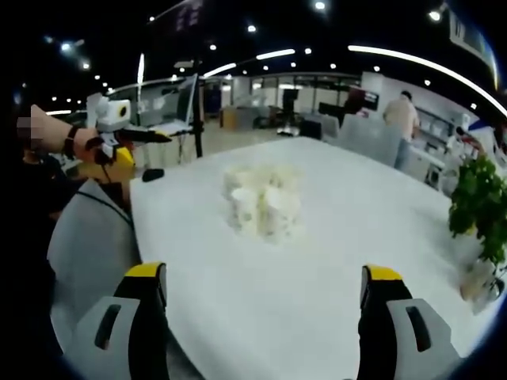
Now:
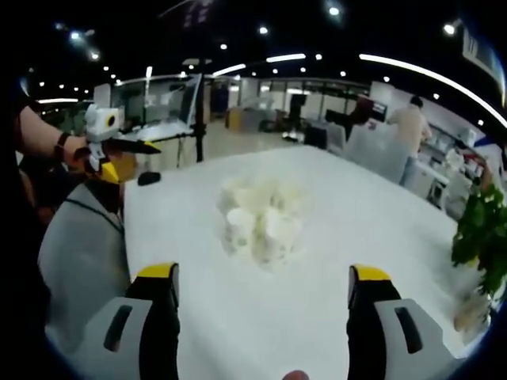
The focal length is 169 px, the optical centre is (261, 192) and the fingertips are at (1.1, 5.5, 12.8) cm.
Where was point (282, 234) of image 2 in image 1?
[284, 207]
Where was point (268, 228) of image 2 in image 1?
[270, 201]
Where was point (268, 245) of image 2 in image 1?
[272, 216]
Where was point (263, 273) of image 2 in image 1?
[267, 248]
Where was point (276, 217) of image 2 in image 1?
[277, 194]
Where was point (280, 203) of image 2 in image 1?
[279, 183]
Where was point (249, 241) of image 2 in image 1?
[253, 216]
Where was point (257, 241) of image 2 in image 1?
[260, 217]
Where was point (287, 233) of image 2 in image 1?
[289, 207]
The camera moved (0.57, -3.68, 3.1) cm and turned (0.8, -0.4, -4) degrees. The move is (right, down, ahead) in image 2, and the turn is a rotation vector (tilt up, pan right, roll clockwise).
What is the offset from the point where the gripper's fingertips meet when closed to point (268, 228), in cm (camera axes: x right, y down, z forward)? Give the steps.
Match in image 1: (270, 201)
Lens distortion: small
Without the rotation = (270, 201) rotated by (-0.8, 0.4, 4) degrees = (270, 204)
Parallax in y = 204 - 228 = -24 px
Pixels from centre = 204 - 192 = 12 px
Depth = (focal length · move down - pixels from centre · move ahead) / parallax = (169 · (-3.68) - 12 · 3.1) / (-24) = (-621.92 - 37.2) / (-24) = -659.12 / (-24) = 27.5 cm
Right of the camera = (x - centre x) · depth / focal length = (268 - 261) · 27.5 / 169 = 1.1 cm
Down from the camera = (y - centre y) · depth / focal length = (228 - 192) · 27.5 / 169 = 5.9 cm
Offset = (right, down, depth) - fingertips = (1.1, 5.9, 27.5) - (1.1, 5.5, 12.8) = (0.0, 0.4, 14.7) cm
Is that point where the fingertips would close? no
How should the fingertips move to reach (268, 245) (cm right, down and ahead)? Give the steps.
Match in image 1: (272, 216)
Lens distortion: small
Without the rotation = (272, 216) rotated by (-0.8, 0.4, 4) degrees = (271, 219)
Parallax in y = 219 - 245 = -26 px
Pixels from centre = 219 - 192 = 27 px
Depth = (focal length · move down - pixels from centre · move ahead) / parallax = (169 · (-3.68) - 27 · 3.1) / (-26) = (-621.92 - 83.7) / (-26) = -705.62 / (-26) = 27.1 cm
Right of the camera ≈ 1.2 cm
Down from the camera ≈ 8.7 cm
Offset = (right, down, depth) - fingertips = (1.2, 8.7, 27.1) - (1.1, 5.5, 12.8) = (0.1, 3.2, 14.3) cm
Is that point where the fingertips would close? no
